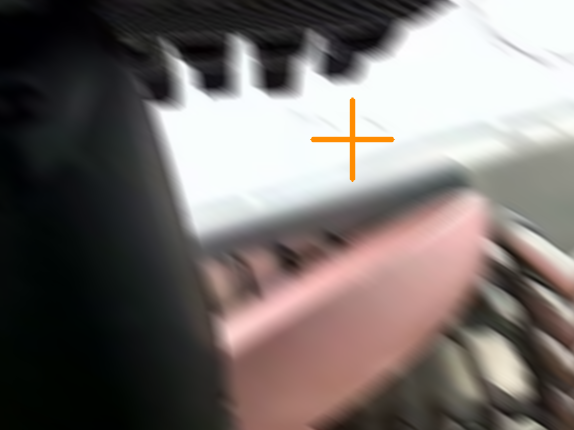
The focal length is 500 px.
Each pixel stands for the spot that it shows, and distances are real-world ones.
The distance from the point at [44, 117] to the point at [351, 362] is 11.3 centimetres.
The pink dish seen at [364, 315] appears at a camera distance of 14.1 centimetres.
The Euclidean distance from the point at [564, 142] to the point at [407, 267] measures 15.5 centimetres.
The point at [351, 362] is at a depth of 14.1 centimetres.
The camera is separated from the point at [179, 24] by 7.7 centimetres.
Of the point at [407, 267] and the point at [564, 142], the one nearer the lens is the point at [407, 267].
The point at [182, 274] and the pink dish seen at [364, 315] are 8.4 centimetres apart.
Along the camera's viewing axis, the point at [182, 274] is 6.6 centimetres out.
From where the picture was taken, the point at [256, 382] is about 13.6 centimetres away.
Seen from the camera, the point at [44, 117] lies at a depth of 4.8 centimetres.
